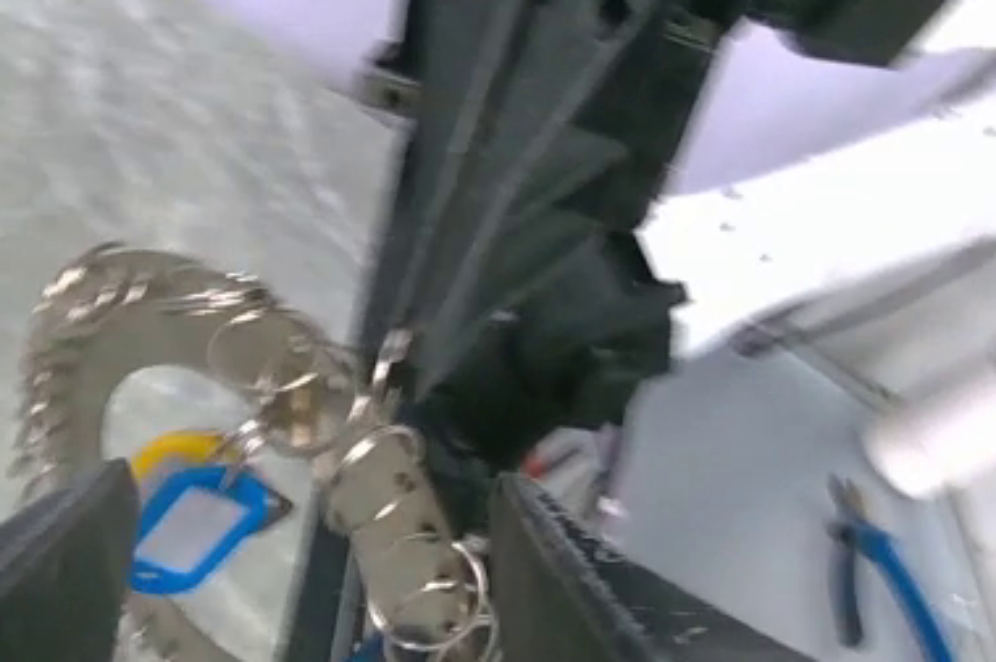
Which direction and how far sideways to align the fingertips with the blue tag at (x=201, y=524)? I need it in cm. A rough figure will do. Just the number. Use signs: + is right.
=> -2
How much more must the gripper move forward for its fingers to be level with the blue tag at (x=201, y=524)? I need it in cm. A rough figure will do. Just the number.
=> 2
